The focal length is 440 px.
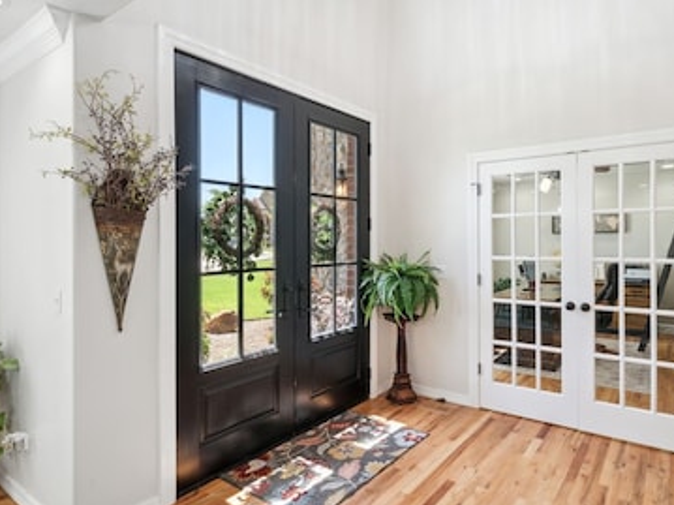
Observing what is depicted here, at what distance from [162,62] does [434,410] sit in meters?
3.09

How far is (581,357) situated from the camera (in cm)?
299

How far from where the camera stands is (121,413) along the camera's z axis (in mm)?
2348

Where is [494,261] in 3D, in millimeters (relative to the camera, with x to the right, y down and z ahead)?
(1339, 79, 3473)

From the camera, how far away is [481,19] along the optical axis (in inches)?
136

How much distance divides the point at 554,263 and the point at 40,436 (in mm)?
3297

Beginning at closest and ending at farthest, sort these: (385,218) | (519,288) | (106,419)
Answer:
(106,419) < (519,288) < (385,218)

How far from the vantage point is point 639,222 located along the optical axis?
8.90 feet

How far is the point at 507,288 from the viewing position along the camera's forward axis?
3.40 metres

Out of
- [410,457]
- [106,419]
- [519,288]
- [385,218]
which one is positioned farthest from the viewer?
[385,218]

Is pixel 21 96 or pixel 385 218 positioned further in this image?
pixel 385 218

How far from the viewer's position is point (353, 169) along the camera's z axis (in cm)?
375

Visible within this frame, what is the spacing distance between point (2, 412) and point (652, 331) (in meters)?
4.01

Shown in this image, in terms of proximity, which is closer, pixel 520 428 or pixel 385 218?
pixel 520 428

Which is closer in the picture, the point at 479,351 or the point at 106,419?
the point at 106,419

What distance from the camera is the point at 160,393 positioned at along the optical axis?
2.48m

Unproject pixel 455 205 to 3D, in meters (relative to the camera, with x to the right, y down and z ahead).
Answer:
(1.07, -0.41, 3.69)

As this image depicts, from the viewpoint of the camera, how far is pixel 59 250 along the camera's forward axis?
7.55 ft

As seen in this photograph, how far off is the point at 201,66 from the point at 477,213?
2258mm

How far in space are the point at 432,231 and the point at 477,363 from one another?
120cm

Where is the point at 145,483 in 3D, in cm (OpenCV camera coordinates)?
(-94, 118, 244)

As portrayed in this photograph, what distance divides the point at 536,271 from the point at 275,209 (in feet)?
6.58

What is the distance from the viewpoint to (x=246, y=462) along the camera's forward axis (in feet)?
9.50
